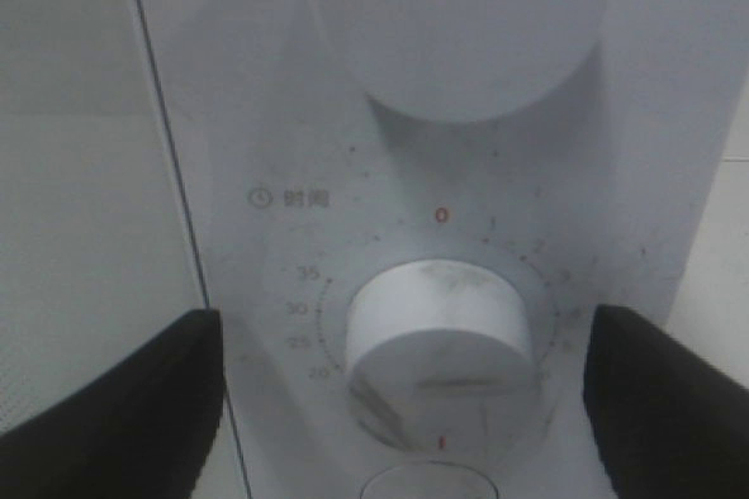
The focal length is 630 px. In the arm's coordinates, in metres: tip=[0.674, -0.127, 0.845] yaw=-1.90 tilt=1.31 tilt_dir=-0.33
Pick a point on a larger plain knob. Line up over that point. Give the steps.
Larger plain knob: pixel (464, 3)
Going straight down, the gripper lands at: (406, 353)
Offset right in the picture ≈ 0.004 m
Offset up in the picture ≈ -0.004 m
Picture right, in the arm's axes = (cos(yaw), sin(yaw)) = (cos(-1.90), sin(-1.90)) = (-0.323, -0.946)
Picture up, in the arm's axes = (-sin(yaw), cos(yaw)) = (0.946, -0.323)
Move = offset right · picture right + offset up · picture up = 0.004 · (-0.323, -0.946) + (-0.004) · (0.946, -0.323) = (-0.005, -0.002) m
New position = tip + move = (0.674, -0.127) + (-0.005, -0.002) = (0.669, -0.129) m
Distance to move = √((-0.005)² + (-0.002)²) = 0.005 m
Lined up already (within 0.02 m)? 0.005 < 0.02, so yes
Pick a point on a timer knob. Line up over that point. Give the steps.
Timer knob: pixel (437, 345)
Going straight down, the gripper lands at: (406, 353)
Offset right in the picture ≈ 0.005 m
Offset up in the picture ≈ -0.006 m
Picture right, in the arm's axes = (cos(yaw), sin(yaw)) = (cos(-1.90), sin(-1.90)) = (-0.323, -0.946)
Picture up, in the arm's axes = (-sin(yaw), cos(yaw)) = (0.946, -0.323)
Move = offset right · picture right + offset up · picture up = 0.005 · (-0.323, -0.946) + (-0.006) · (0.946, -0.323) = (-0.007, -0.003) m
New position = tip + move = (0.674, -0.127) + (-0.007, -0.003) = (0.667, -0.130) m
Distance to move = √((-0.007)² + (-0.003)²) = 0.008 m
Lined up already (within 0.02 m)? 0.008 < 0.02, so yes
